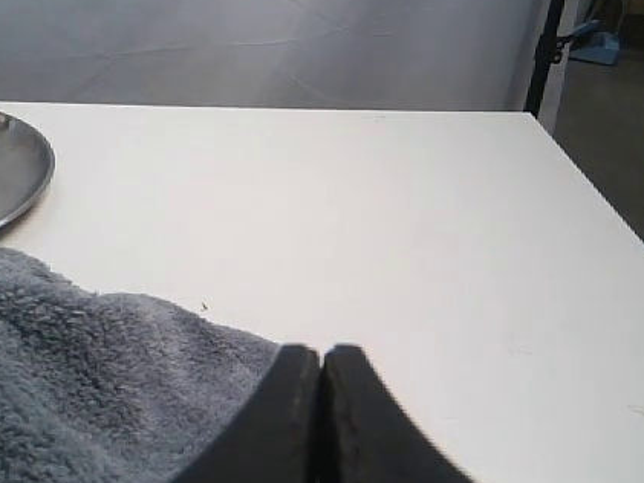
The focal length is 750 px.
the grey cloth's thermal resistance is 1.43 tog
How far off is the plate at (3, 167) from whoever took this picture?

About 53.6 centimetres from the camera.

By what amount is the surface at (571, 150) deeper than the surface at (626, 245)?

Close to 183.2 centimetres.

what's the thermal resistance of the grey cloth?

1.43 tog

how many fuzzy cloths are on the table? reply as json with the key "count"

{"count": 1}

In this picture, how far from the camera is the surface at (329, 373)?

It's about 10.5 centimetres away.

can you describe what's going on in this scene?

a dark gripper points out over a mostly empty white tabletop. a fuzzy grey cloth lies at the lower left, with part of a round metallic item at the left edge. behind the table there's a plain grey backdrop and a dark upright pole on the right.

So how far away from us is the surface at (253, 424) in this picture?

8.9 centimetres from the camera.

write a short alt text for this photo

a gripper over a white table with a fuzzy grey cloth and the edge of a round metal object.

